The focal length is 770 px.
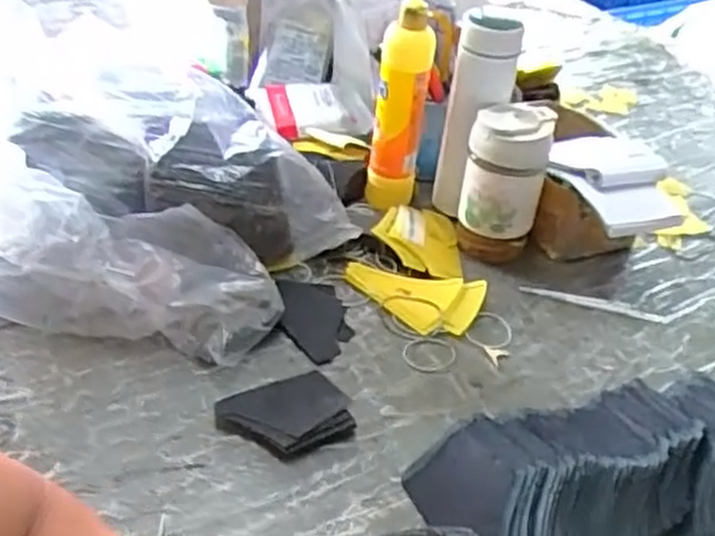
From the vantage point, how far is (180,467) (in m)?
0.578

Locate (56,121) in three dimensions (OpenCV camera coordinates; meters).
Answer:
(-0.266, -0.129, 0.678)

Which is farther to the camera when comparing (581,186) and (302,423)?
(581,186)

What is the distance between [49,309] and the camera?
2.213 feet

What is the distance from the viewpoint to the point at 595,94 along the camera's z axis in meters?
1.148

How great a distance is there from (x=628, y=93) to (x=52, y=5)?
950 millimetres

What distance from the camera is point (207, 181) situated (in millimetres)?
681

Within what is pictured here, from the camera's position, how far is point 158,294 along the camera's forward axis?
0.653 metres

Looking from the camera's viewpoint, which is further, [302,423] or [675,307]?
[675,307]

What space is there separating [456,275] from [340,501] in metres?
0.291

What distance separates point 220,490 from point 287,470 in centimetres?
5.2

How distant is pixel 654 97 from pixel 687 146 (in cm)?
14.7

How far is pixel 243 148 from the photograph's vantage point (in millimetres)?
717

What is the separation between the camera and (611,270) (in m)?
0.824

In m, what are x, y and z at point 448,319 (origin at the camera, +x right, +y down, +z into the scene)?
(0.087, 0.050, 0.734)

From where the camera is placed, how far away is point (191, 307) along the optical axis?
2.204 feet

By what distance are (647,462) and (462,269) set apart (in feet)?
0.989

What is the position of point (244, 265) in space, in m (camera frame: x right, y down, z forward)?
(-0.105, -0.002, 0.714)

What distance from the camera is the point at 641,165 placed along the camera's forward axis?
0.782m

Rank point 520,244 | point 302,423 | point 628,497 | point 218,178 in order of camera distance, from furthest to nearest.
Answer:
point 520,244
point 218,178
point 302,423
point 628,497

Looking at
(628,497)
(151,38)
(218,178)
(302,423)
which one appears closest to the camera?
(628,497)

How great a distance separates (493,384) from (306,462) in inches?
7.54

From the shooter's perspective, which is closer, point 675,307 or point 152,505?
point 152,505
